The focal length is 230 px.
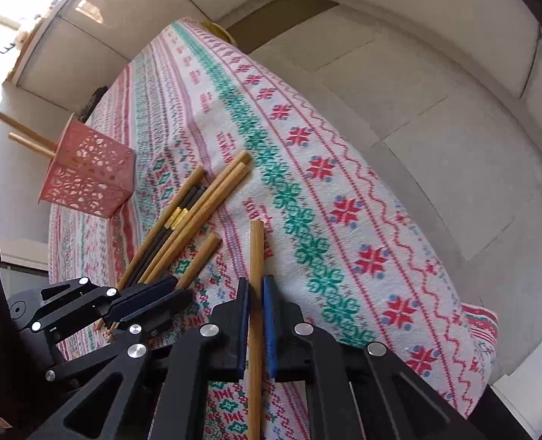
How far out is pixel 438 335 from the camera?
80 mm

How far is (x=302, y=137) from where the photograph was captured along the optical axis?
0.466 feet

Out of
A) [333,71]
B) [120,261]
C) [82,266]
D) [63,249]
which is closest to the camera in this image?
[120,261]

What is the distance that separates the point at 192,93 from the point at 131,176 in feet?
0.386

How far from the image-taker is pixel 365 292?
103 millimetres

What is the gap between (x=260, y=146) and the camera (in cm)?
15.6

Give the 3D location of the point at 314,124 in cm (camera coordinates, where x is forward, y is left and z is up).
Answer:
(14.3, -2.9, 6.2)

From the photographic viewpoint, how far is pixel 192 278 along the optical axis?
0.154m

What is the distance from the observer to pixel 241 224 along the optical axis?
0.148 m

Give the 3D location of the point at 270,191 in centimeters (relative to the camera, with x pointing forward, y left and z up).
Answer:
(14.3, 0.0, 1.8)

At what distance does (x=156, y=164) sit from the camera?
0.680 ft

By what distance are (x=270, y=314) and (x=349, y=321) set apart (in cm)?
4.3

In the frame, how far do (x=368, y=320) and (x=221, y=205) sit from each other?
0.386ft

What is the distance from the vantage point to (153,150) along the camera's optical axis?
230 millimetres

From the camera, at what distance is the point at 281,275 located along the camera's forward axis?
0.126m

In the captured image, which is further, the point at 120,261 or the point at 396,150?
the point at 396,150

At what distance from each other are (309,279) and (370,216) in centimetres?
4.6

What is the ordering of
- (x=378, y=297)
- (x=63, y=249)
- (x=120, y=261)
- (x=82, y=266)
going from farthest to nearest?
(x=63, y=249), (x=82, y=266), (x=120, y=261), (x=378, y=297)

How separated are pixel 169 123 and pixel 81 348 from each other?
357 millimetres

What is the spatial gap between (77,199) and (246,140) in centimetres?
20.4

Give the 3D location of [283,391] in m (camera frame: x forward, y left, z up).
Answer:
(0.106, -0.009, -0.096)

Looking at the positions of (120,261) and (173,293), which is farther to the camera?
(120,261)

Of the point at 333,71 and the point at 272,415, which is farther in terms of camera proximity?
the point at 333,71
